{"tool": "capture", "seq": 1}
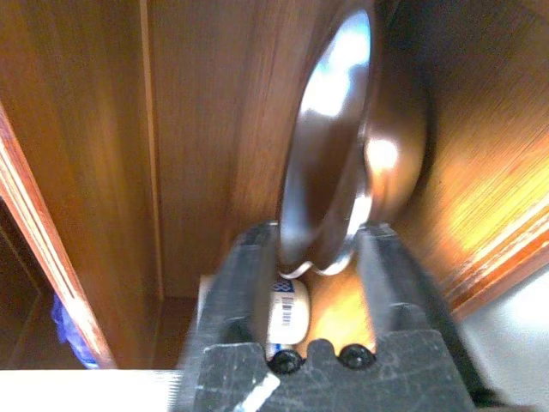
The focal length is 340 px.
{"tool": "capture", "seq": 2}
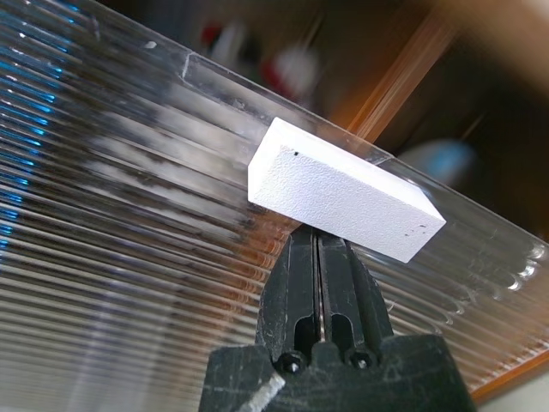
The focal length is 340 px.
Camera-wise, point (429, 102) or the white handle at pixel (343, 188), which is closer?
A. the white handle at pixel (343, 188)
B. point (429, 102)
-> A
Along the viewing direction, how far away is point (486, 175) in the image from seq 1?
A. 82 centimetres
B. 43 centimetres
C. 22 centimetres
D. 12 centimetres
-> D
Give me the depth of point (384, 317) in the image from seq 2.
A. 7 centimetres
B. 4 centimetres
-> A
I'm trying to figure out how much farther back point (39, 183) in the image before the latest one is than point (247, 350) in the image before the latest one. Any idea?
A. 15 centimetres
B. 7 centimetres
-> B
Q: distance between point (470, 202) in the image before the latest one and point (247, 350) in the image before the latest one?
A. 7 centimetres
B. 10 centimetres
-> B
